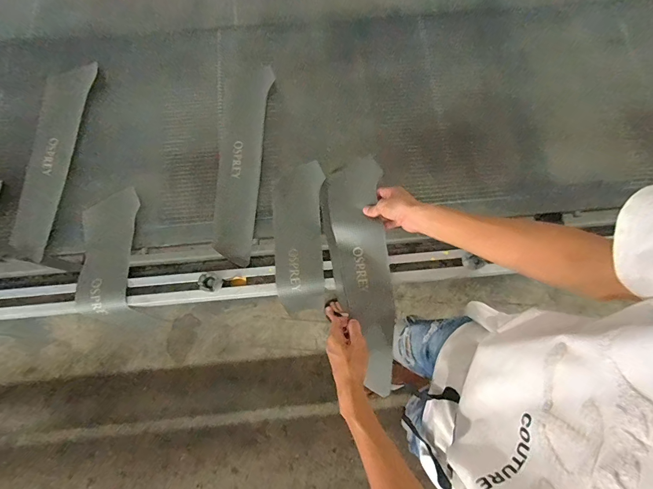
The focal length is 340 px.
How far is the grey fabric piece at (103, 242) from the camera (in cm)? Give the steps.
Endpoints: (112, 194), (102, 314)
Physical size: about 23.8 cm
Apparent size = sqrt((112 - 102)^2 + (314 - 194)^2) = 120 px
Depth = focal length * physical size / apparent size = 340 * 23.8 / 120 = 67.4 cm
